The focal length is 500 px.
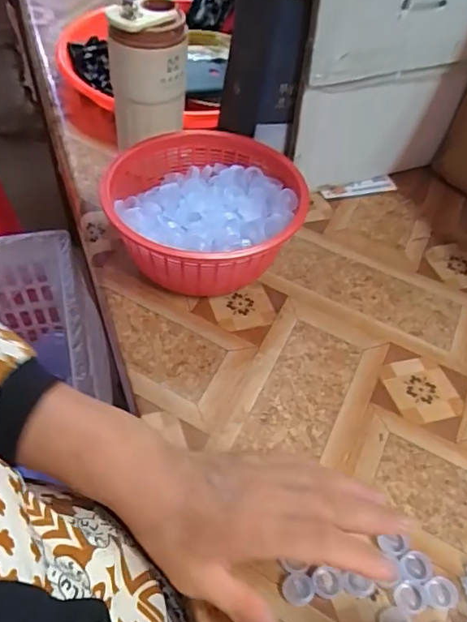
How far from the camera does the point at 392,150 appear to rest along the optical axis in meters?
0.618

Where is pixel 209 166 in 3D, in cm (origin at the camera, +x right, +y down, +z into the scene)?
(-2.8, -13.4, 53.0)

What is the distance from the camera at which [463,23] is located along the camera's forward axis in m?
0.544

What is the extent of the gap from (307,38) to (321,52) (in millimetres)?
18

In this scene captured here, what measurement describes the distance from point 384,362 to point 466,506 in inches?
5.47

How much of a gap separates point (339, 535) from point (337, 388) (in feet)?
0.551

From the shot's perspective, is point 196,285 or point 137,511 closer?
point 137,511

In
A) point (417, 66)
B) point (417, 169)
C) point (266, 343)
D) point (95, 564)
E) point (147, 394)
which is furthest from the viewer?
point (417, 169)

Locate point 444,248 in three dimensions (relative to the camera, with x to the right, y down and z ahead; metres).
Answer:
(0.219, -0.055, 0.572)

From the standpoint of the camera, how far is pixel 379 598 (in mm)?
319

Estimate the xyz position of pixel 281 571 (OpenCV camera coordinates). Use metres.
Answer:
(0.032, 0.183, 0.326)

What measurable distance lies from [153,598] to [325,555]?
10.7 centimetres

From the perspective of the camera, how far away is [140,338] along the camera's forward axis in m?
0.452

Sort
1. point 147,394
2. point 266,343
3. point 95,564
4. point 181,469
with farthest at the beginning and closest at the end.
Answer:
1. point 266,343
2. point 147,394
3. point 181,469
4. point 95,564

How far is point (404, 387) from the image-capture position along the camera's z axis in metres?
0.445

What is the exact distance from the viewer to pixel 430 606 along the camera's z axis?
31.9 centimetres

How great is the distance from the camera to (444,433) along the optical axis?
16.33 inches

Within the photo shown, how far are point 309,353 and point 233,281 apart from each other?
9.5cm

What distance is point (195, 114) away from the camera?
0.650 meters

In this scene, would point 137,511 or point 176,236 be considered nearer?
point 137,511

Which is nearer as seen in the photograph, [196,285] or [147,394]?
[147,394]

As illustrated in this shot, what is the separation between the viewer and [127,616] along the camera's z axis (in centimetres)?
24.8

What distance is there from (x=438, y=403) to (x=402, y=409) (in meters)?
0.033
